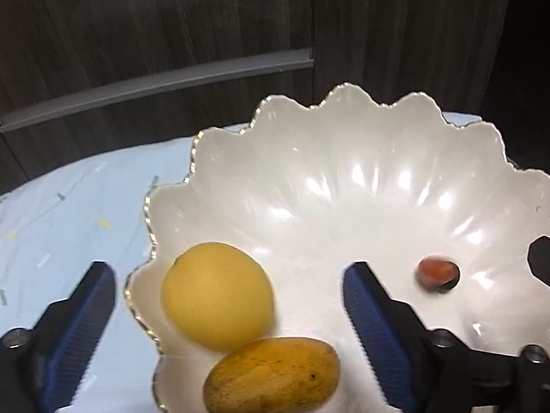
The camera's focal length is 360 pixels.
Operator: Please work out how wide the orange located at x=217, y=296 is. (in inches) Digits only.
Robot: 2.4
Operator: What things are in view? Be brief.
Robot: Scalloped bowl, round yellow fruit, oblong yellow fruit, small red and black object, pale blue cloth, dark cabinet, gripper fingers
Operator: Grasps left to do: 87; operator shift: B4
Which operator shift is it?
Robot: The operator shift is B4.
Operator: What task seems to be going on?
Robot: Picking or placing fruit in a bowl
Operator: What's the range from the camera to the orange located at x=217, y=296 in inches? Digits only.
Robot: 6.8
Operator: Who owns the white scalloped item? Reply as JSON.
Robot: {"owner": null, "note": "can't tell from the photo"}
